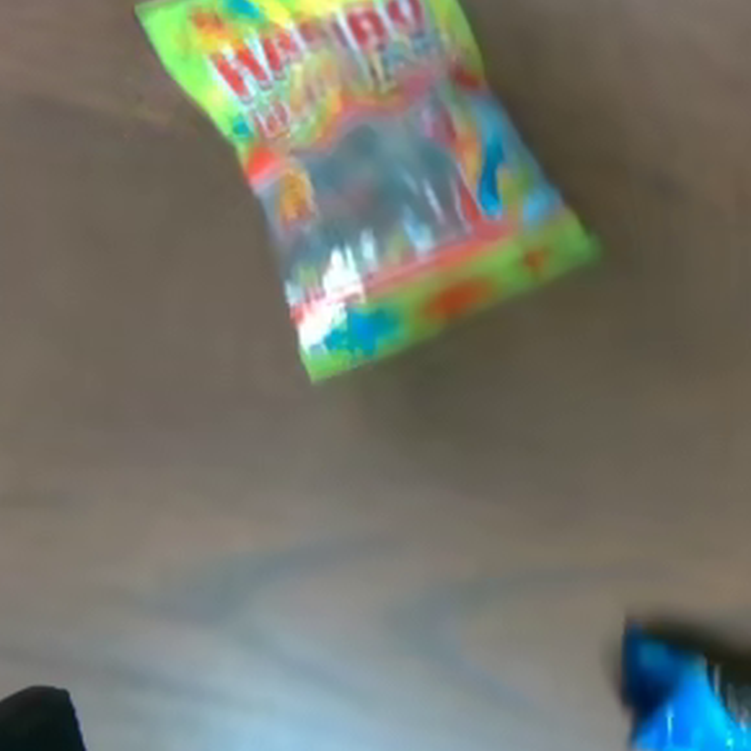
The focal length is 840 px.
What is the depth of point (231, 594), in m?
0.367
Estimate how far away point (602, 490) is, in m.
0.385
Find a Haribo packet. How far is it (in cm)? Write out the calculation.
Pixel: (327, 63)
Opposite edges: (252, 187), (483, 77)
Size in pixels = √((483 - 252)² + (187 - 77)²) = 256 px
Physical size ≈ 11.6 cm
Depth = focal length × physical size / size in pixels = 840 × 11.6 / 256 = 38.1 cm
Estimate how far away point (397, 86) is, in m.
0.369
